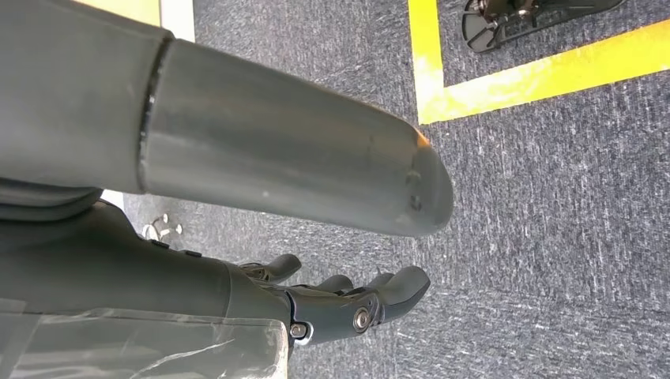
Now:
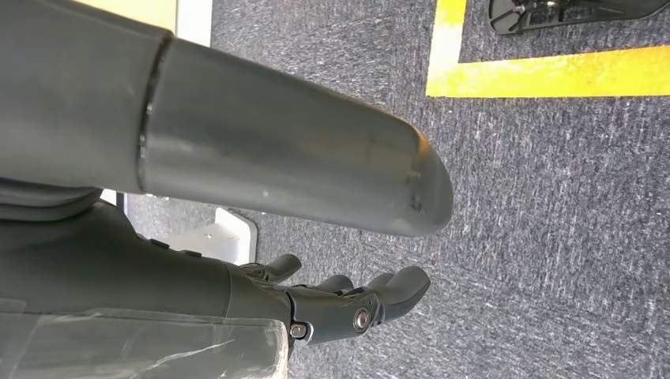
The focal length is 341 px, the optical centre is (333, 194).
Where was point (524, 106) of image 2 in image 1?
[520, 112]
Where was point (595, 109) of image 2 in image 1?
[593, 99]
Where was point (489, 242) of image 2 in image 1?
[521, 257]
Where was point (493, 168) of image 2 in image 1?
[505, 179]
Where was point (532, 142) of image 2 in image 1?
[539, 145]
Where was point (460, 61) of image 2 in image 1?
[445, 85]
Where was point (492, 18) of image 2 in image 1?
[468, 40]
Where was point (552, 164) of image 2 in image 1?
[566, 162]
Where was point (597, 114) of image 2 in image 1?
[596, 103]
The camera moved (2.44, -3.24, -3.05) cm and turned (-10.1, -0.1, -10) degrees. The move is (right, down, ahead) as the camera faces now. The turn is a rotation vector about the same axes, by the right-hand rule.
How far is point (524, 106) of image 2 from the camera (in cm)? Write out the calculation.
Same point in image 1: (520, 112)
Lens distortion: small
With the camera's turn undone = (520, 112) rotated by (10.1, 0.1, 10) degrees = (548, 82)
Disparity in x = 548 - 524 = 24 px
Pixels from centre = 548 - 333 = 215 px
Depth = (focal length · move right - pixels from centre · move ahead) / disparity = (341 · 2.44 - 215 · (-3.05)) / 24 = (832.04 - (-655.75)) / 24 = 1487.79 / 24 = 62.0 cm
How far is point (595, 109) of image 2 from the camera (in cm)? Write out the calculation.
Same point in image 1: (593, 99)
Lens distortion: small
With the camera's turn undone = (593, 99) rotated by (10.1, 0.1, 10) degrees = (627, 81)
Disparity in x = 627 - 595 = 32 px
Pixels from centre = 627 - 333 = 294 px
Depth = (focal length · move right - pixels from centre · move ahead) / disparity = (341 · 2.44 - 294 · (-3.05)) / 32 = (832.04 - (-896.7)) / 32 = 1728.74 / 32 = 54.0 cm
